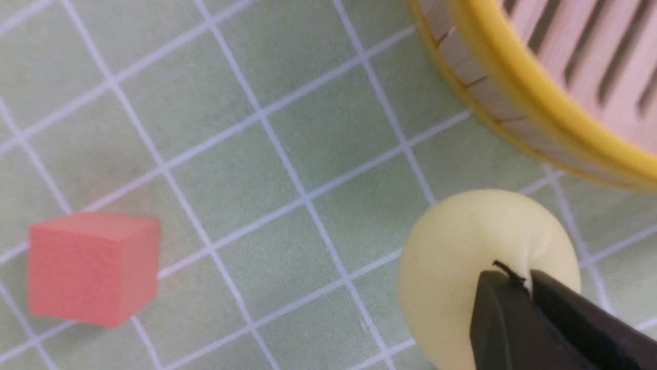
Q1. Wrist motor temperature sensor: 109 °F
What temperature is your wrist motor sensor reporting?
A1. My wrist motor sensor is reporting 109 °F.

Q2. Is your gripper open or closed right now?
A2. My gripper looks closed, with its dark tips close together.

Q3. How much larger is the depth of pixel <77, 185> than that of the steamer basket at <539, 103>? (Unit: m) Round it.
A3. 0.08 meters

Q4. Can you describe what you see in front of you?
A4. I see a greenish-grey surface marked with a grid of pale lines. A red block sits at the lower left, and part of a round, yellowish-rimmed object with slats is at the upper right. A smooth cream-coloured rounded object is at my dark gripper tips near the bottom right.

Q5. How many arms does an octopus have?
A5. Eight arms

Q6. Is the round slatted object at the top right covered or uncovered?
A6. It is uncovered, with its slats in plain view.

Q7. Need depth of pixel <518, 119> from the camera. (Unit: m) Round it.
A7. 0.17 meters

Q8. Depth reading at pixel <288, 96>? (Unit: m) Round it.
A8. 0.19 meters

